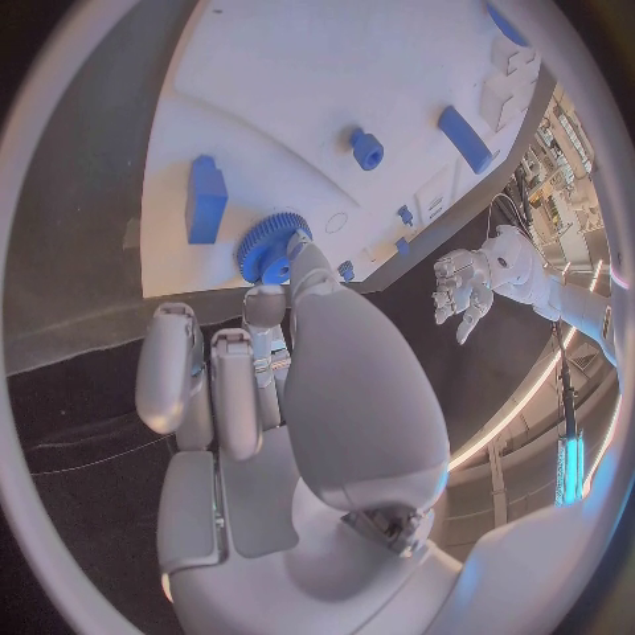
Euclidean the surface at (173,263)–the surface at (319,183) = 104 mm
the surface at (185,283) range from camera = 114 mm
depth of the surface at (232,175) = 71 mm
